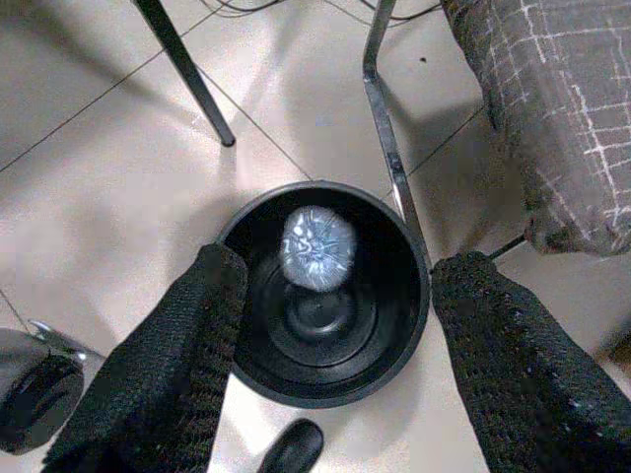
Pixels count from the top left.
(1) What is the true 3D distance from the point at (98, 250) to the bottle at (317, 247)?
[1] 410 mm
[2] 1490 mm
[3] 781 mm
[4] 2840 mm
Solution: 1
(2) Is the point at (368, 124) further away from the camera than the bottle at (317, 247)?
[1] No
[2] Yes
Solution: 2
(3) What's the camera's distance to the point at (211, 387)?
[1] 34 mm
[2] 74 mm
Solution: 2
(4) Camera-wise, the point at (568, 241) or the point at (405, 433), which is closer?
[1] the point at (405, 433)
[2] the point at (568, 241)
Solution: 2
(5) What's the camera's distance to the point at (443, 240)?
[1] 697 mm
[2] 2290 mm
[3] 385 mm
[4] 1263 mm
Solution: 1
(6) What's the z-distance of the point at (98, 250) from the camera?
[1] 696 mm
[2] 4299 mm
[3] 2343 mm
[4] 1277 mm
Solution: 1
